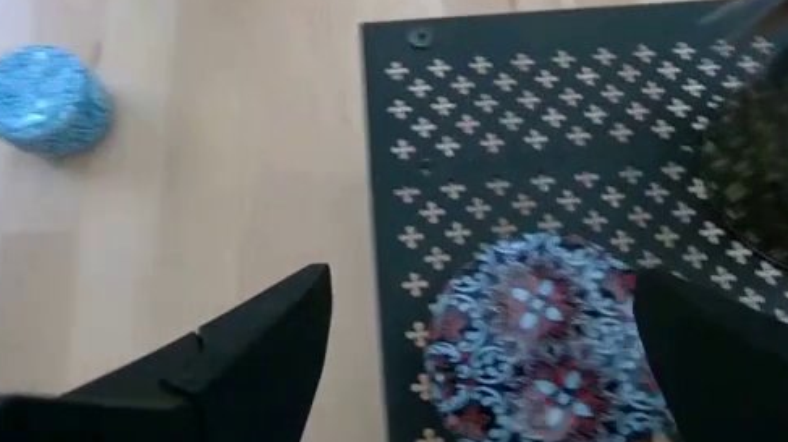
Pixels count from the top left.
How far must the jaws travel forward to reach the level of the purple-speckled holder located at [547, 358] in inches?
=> 0.4 in
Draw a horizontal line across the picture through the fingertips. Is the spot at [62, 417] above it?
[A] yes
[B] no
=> B
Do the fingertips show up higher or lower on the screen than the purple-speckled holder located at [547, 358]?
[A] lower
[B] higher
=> B
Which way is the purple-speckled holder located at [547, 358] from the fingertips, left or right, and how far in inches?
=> right: 0.6 in
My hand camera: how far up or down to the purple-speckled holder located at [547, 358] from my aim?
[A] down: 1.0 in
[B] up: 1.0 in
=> A
